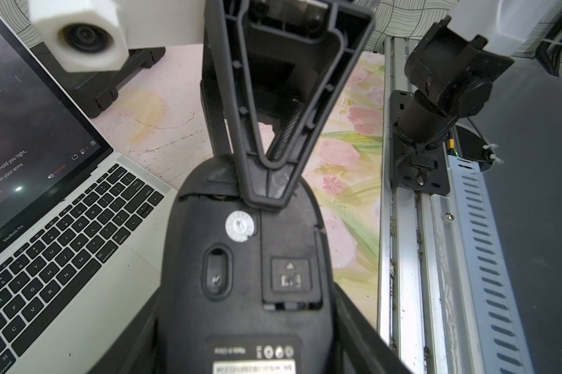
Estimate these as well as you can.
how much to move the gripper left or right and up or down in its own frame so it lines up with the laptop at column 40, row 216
Left: 0.269 m; down: 0.110 m.
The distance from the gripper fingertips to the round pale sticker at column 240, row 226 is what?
0.034 m.
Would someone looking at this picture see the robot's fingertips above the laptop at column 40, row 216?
No.
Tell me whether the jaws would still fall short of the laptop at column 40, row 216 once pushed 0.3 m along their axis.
No.
